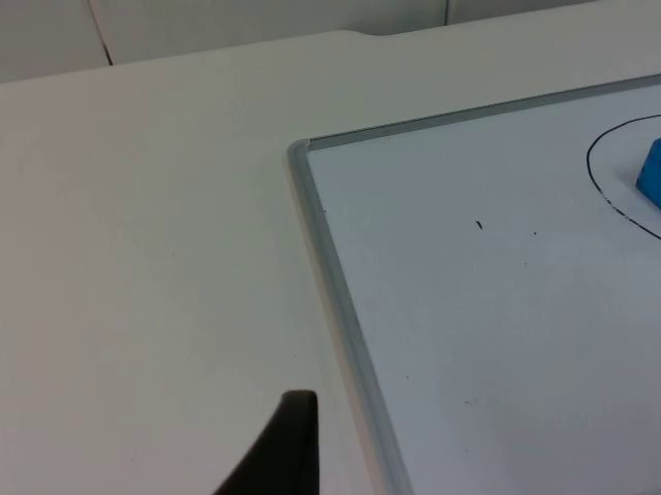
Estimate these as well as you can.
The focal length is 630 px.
depth check: the surface at (364,200) vs the surface at (257,380), which is farther
Reply in plain English.
Of the two, the surface at (364,200) and the surface at (257,380), the farther is the surface at (364,200).
Give me the range from the camera to the white table at (135,258). Measure in m. No need to be exact. Reply in plain English.
The depth at the white table at (135,258) is 0.52m.
how far away is the surface at (255,470) from the camera in this shot
Measure in m. No need to be exact. Reply in plain English.
By my estimate, the surface at (255,470) is 0.09m from the camera.
What's the camera depth reading for the surface at (8,197), in m? No need to be exact. Reply in plain English.
The surface at (8,197) is at a depth of 0.57m.
Is the surface at (3,54) nearer to the point the photo was taken from than the surface at (207,250)? (yes/no)
no
